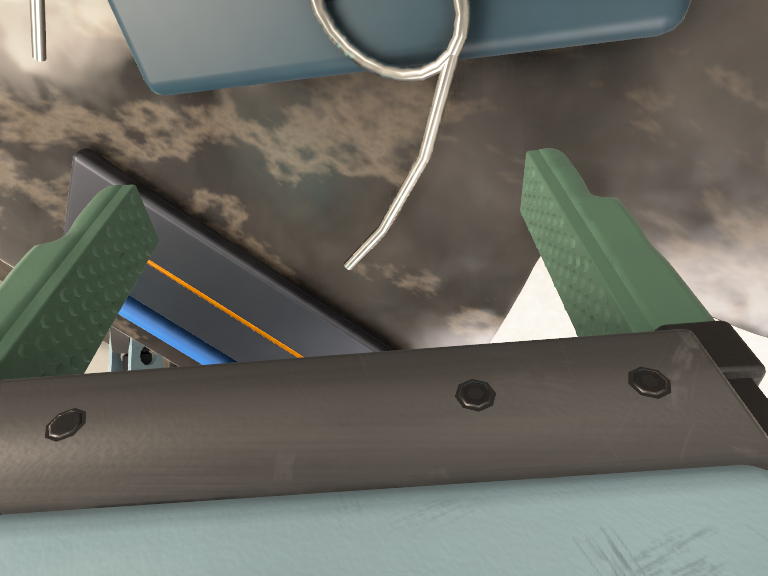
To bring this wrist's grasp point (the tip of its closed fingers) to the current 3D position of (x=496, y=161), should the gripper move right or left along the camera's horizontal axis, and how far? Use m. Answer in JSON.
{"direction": "right", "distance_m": 0.063}

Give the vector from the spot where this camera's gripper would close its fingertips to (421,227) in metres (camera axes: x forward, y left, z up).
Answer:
(0.097, -0.033, 0.003)

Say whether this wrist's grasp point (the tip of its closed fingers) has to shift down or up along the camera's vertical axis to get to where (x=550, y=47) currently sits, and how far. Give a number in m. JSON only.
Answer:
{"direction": "up", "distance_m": 0.049}

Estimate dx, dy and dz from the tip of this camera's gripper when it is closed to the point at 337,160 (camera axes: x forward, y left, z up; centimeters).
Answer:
(8.6, 0.7, 3.3)

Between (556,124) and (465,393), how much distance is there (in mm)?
167

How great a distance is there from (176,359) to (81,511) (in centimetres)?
35.8

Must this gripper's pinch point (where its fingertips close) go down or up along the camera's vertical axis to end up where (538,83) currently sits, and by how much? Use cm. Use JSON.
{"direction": "up", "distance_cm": 5.0}

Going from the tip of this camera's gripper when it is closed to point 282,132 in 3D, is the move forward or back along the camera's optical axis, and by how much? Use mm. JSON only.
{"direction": "forward", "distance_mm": 85}

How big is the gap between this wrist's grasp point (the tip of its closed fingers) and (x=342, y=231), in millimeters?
112

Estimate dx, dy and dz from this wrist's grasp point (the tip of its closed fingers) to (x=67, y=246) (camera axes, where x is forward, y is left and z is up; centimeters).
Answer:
(-3.1, 6.0, -1.7)

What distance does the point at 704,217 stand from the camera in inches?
8.04

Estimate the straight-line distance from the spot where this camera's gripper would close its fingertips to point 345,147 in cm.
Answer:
8.9

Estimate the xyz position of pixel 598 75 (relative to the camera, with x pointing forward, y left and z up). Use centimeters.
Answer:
(18.3, -7.8, 7.7)

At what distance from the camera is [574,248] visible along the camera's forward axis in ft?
0.36

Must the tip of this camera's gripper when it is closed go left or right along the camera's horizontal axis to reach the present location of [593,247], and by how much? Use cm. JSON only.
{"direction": "right", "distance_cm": 5.8}

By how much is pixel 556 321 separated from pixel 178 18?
213 mm

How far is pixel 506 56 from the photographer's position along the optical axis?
0.19 m

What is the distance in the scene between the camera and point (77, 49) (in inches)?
9.37

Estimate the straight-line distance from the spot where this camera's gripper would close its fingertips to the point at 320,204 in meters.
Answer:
0.11

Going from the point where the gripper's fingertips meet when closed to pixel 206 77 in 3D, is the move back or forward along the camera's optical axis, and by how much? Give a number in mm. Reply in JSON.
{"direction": "forward", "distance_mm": 47}
